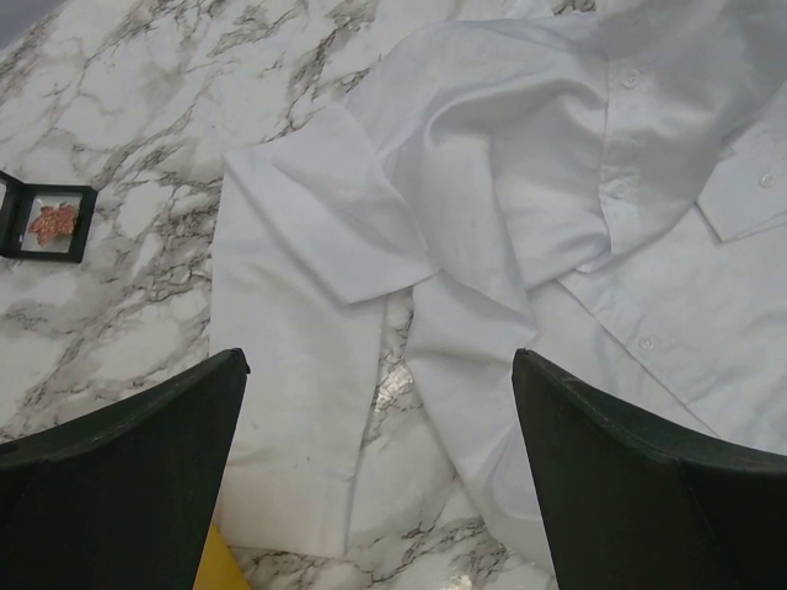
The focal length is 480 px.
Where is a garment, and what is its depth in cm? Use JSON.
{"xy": [487, 172], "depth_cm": 31.8}
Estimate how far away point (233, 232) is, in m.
0.401
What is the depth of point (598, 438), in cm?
8.7
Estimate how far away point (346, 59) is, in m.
0.432
